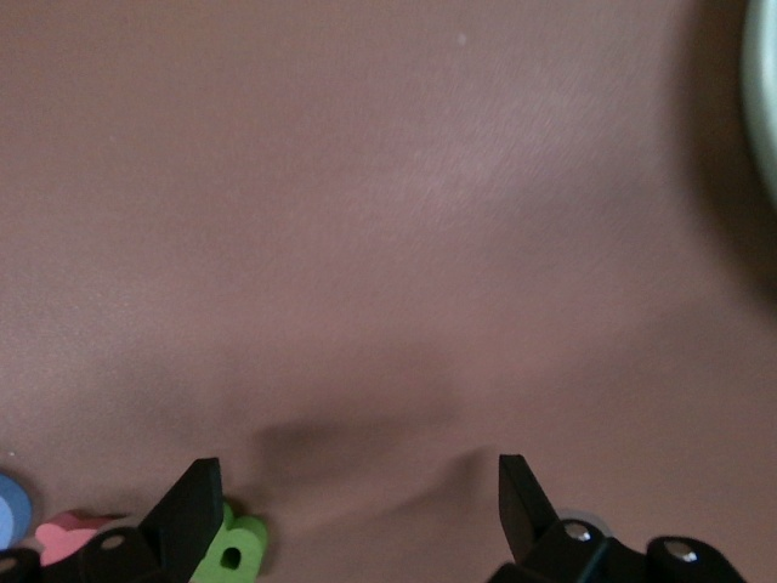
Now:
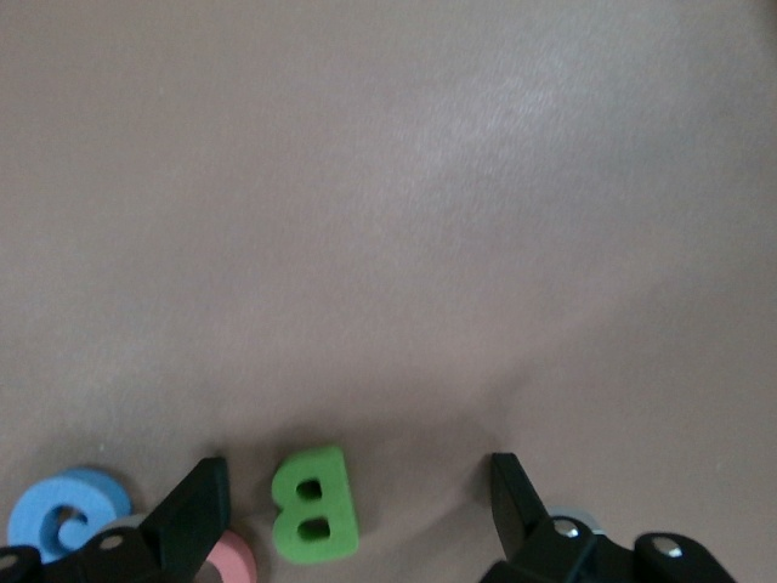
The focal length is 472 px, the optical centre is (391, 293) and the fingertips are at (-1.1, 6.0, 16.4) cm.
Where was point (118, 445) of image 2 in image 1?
[32, 449]
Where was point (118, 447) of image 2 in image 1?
[32, 452]
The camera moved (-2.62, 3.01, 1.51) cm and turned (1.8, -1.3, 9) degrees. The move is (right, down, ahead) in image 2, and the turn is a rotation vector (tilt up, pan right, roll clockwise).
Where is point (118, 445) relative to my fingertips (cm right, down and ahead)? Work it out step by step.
In image 1: (32, 449)
Lens distortion: small
Corrected for the turn = (32, 449) rotated by (-1.8, 1.3, -9) degrees = (74, 516)
Parallax in y = 516 - 445 = 71 px
Pixels from centre = 516 - 293 = 223 px
Depth = (focal length * move down - pixels from centre * move ahead) / parallax = (472 * 3.01 - 223 * 1.51) / 71 = (1420.72 - 336.73) / 71 = 1083.99 / 71 = 15.3 cm
Right of the camera: about -9.0 cm
Down from the camera: about 5.0 cm
From the fingertips = (right, down, depth) - fingertips = (-9.0, 5.0, 15.3) - (-1.1, 6.0, 16.4) = (-7.9, -1.0, -1.1) cm
Between the fingers? no
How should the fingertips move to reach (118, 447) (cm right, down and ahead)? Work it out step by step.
In image 1: (32, 452)
Lens distortion: small
Corrected for the turn = (32, 452) rotated by (-1.8, 1.3, -9) degrees = (74, 519)
Parallax in y = 519 - 447 = 72 px
Pixels from centre = 519 - 293 = 226 px
Depth = (focal length * move down - pixels from centre * move ahead) / parallax = (472 * 3.01 - 226 * 1.51) / 72 = (1420.72 - 341.26) / 72 = 1079.46 / 72 = 15.0 cm
Right of the camera: about -8.8 cm
Down from the camera: about 5.0 cm
From the fingertips = (right, down, depth) - fingertips = (-8.8, 5.0, 15.0) - (-1.1, 6.0, 16.4) = (-7.7, -1.0, -1.4) cm
Between the fingers? no
